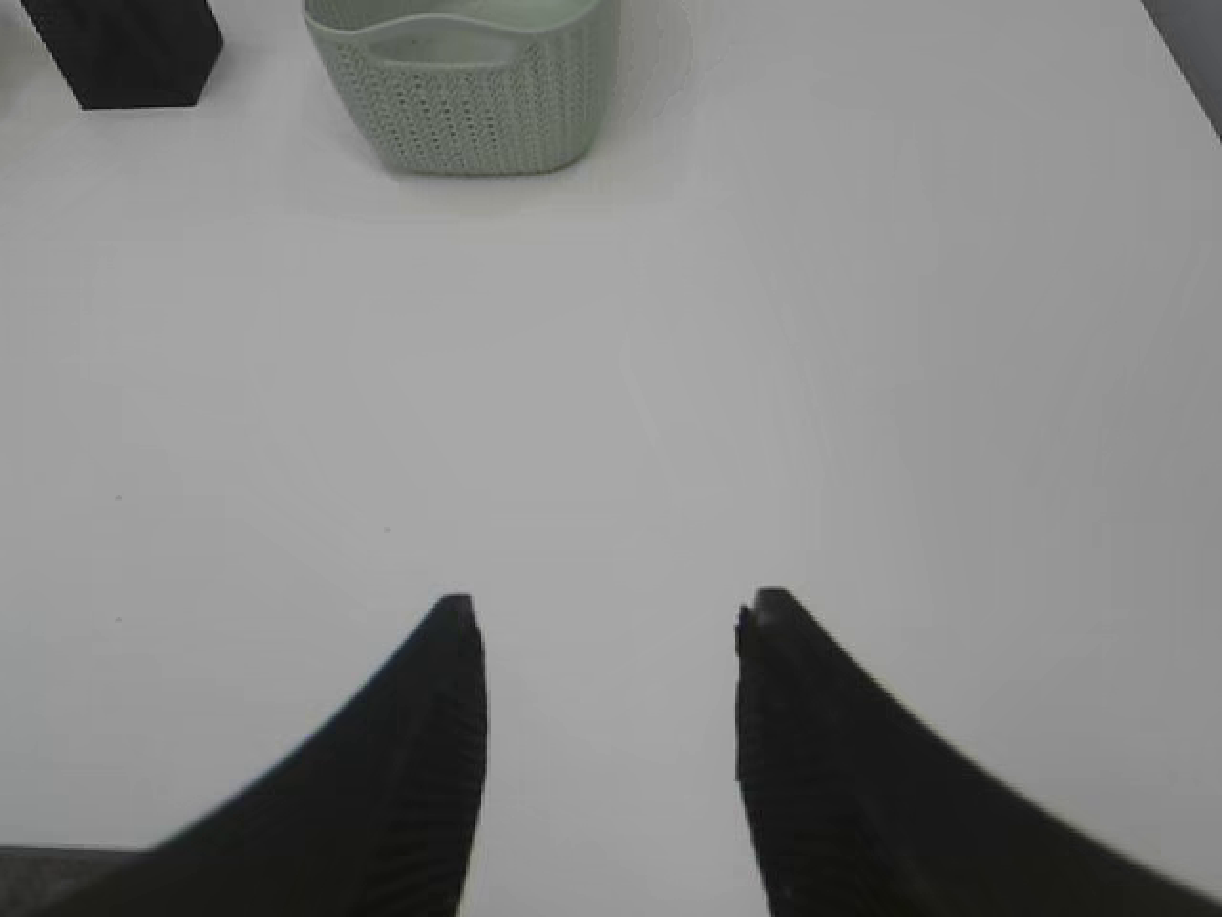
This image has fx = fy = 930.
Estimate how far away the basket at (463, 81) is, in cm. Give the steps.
Physical span ≈ 13.8 cm
Edge pixels: (335, 87), (608, 87)
Span in pixels = 608 - 335 = 273 px
Distance from the camera = focal length * physical span / span in pixels = 930 * 13.8 / 273 = 47.0 cm
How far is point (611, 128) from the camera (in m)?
0.532
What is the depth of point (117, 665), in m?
0.355
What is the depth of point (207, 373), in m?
0.437
